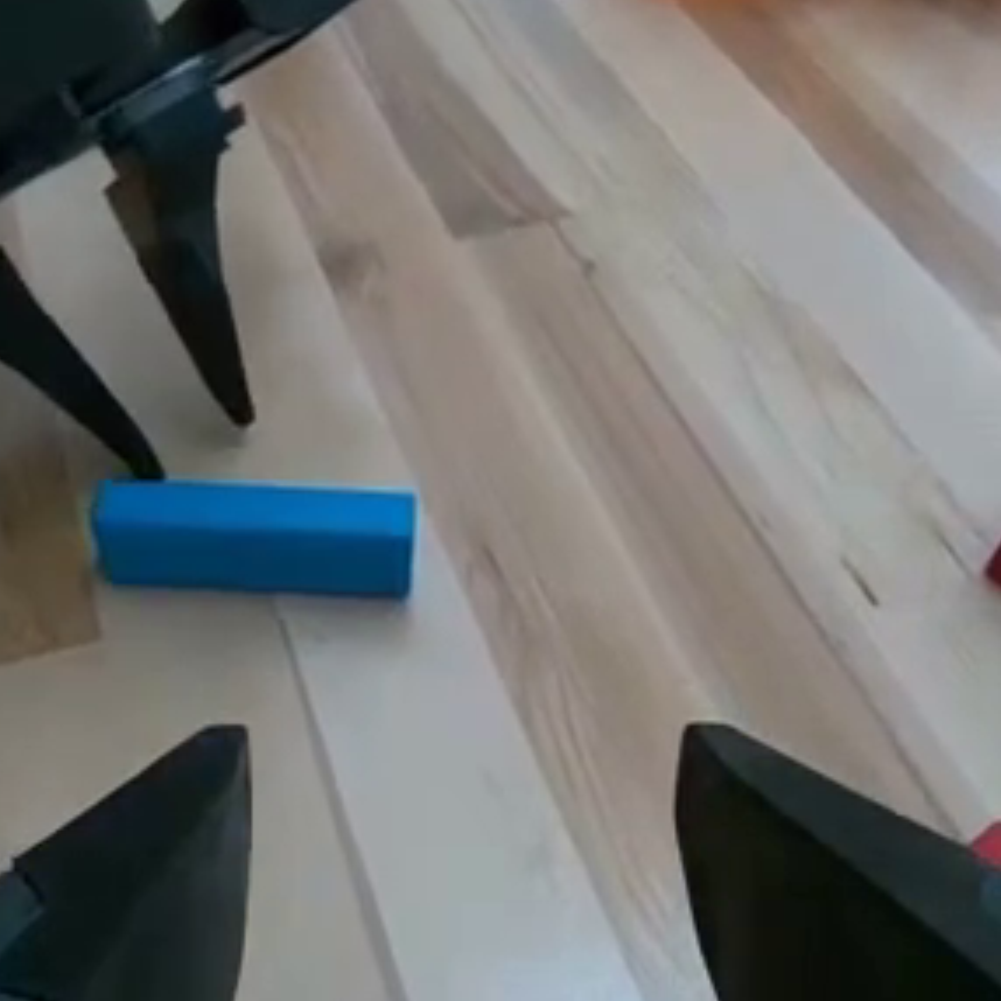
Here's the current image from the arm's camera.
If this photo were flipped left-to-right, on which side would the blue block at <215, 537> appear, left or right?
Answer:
Right.
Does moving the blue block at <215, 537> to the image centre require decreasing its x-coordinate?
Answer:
No.
